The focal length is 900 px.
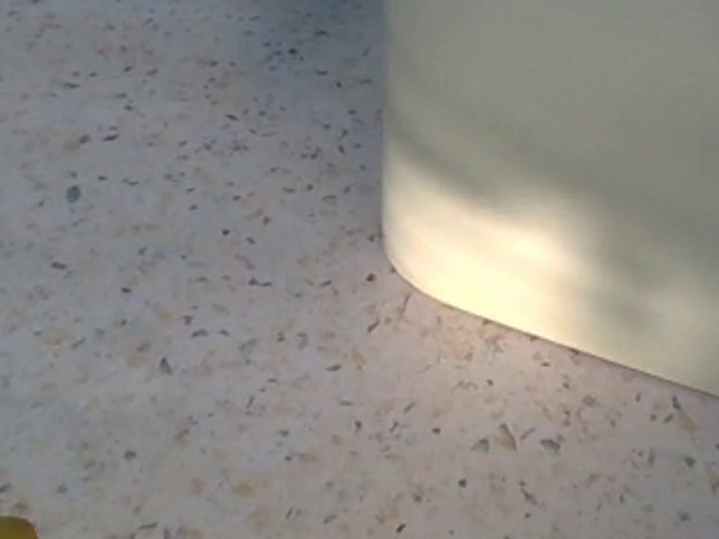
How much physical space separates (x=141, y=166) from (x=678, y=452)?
14.9 cm

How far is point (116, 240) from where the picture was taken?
0.222 meters

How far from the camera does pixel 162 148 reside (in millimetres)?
243

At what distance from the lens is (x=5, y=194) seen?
9.06 inches

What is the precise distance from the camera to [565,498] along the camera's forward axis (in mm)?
180

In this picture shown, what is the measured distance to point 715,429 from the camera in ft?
0.624

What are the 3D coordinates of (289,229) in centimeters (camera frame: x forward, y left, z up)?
(22.5, 1.7, 1.0)

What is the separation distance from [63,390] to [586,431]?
0.361 feet

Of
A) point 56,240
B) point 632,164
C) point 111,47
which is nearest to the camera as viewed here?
point 632,164

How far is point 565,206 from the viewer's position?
0.171m

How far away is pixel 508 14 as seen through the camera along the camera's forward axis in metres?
0.145

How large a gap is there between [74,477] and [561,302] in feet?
0.342

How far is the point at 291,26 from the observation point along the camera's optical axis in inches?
10.95

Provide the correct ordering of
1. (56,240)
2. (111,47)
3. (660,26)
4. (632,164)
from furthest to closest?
(111,47), (56,240), (632,164), (660,26)

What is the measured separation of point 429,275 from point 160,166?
0.259ft

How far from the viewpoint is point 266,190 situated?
0.234m

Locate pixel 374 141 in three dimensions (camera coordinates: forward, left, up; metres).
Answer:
(0.246, -0.005, 0.035)

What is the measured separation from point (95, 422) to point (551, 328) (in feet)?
0.322

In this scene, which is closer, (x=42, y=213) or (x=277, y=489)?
(x=277, y=489)

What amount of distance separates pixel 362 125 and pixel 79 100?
77mm

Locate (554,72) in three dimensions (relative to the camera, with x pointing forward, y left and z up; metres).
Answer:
(0.149, -0.033, 0.033)

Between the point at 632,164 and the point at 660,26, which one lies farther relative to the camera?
the point at 632,164
